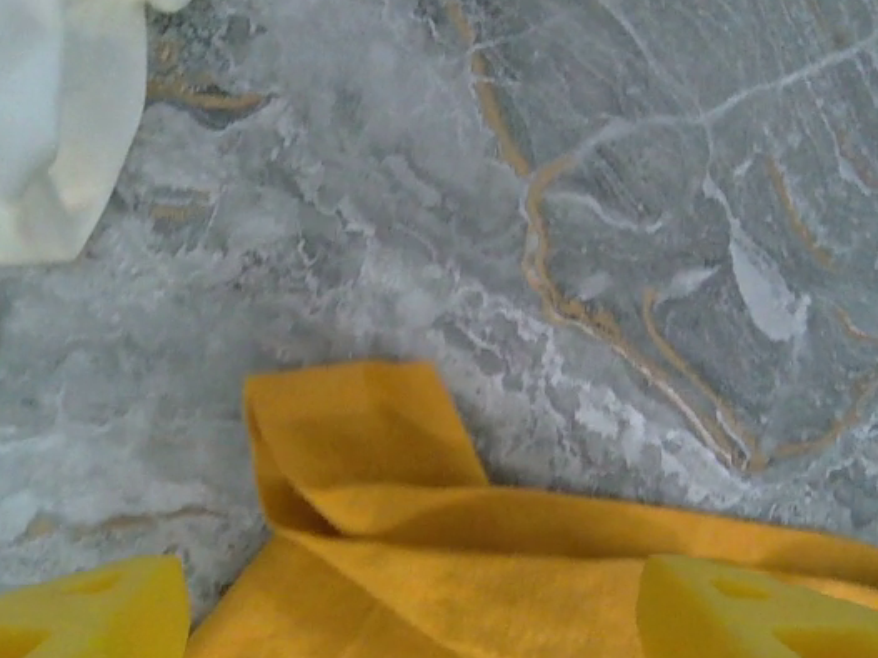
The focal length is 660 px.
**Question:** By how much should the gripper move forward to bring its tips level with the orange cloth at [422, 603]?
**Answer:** ~0.018 meters

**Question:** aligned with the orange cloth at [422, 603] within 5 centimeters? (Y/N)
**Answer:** Y

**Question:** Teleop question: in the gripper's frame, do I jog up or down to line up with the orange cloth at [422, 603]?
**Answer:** down

